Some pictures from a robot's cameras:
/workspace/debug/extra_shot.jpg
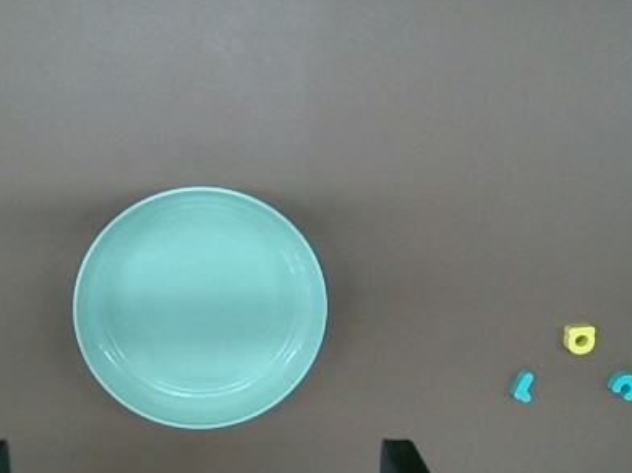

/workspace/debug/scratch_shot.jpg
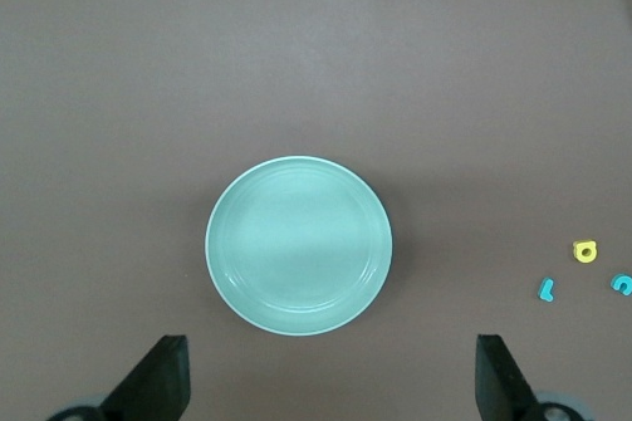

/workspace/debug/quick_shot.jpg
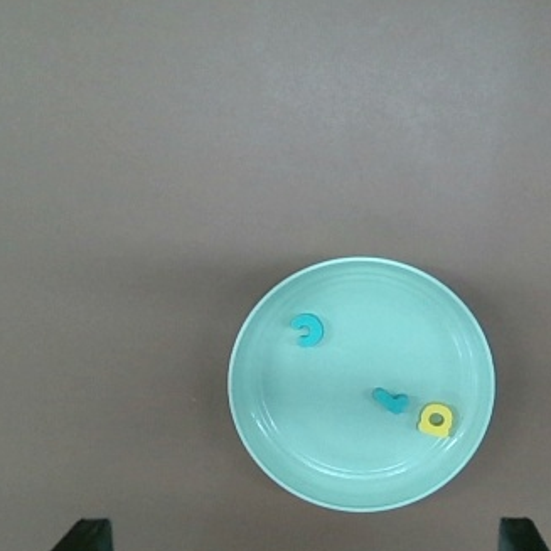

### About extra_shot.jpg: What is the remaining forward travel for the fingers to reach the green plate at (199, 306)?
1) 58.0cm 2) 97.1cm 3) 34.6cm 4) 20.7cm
3

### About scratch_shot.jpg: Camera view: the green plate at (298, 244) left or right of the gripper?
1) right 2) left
2

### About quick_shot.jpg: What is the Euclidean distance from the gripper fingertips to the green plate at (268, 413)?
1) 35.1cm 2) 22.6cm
1

